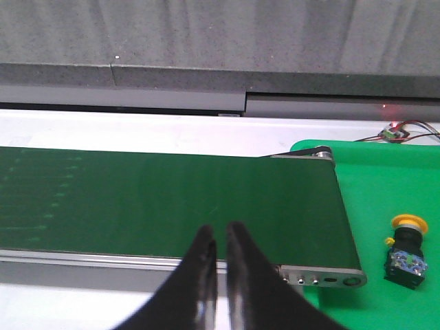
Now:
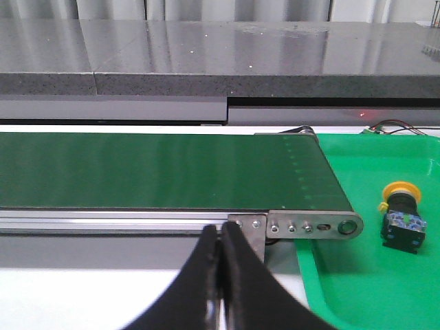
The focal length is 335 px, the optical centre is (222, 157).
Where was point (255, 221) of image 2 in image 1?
hidden
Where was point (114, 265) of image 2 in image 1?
[142, 286]
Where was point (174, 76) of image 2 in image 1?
[192, 70]
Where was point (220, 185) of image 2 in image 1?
hidden
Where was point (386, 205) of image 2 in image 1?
[392, 240]
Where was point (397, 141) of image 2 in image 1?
[417, 154]
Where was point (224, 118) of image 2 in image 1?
[242, 109]
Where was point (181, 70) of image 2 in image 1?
[199, 61]
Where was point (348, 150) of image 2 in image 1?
[365, 159]
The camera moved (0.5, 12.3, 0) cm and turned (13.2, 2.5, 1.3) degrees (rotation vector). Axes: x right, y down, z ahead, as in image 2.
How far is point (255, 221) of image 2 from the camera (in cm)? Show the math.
Match in image 1: hidden, so can't triangulate
Depth by eye ≈ 28.9 cm
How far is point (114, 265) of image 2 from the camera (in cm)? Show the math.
Match in image 1: (142, 286)
Lens distortion: small
With the camera's turn undone = (142, 286) rotated by (-13.2, -2.5, -1.3) degrees = (119, 390)
Parallax in y = 390 - 265 = 125 px
Pixels from centre = 390 - 157 = 233 px
Depth = (focal length · move down - pixels from centre · move ahead) / parallax = (335 · 12.3 - 233 · 0) / 125 = (4120.5 - 0) / 125 = 4120.5 / 125 = 33.0 cm
